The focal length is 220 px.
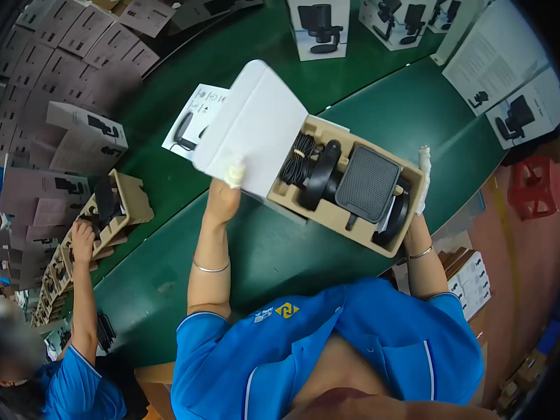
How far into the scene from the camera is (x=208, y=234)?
305 mm

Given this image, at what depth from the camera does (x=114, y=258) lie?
506 mm

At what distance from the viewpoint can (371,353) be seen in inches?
6.06

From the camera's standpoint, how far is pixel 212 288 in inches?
13.43

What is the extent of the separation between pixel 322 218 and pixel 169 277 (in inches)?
16.19

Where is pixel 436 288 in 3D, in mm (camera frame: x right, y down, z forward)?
(311, 149, 317)

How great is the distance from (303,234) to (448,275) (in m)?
0.92

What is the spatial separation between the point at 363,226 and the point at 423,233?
14.1 centimetres

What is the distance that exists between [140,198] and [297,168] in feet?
1.30

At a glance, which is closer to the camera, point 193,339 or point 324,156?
point 193,339

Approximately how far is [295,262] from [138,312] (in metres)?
0.49

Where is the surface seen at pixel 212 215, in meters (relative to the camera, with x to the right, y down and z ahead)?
(-0.093, 0.007, 0.290)

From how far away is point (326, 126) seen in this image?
306mm

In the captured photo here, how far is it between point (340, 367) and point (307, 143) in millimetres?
307

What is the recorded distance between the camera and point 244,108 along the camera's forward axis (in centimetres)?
21.7

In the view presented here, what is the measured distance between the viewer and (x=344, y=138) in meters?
0.31

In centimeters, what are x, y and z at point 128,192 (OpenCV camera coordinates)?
(-35.1, -4.3, 41.0)

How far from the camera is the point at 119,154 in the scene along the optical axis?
498mm

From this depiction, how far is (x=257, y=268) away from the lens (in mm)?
430
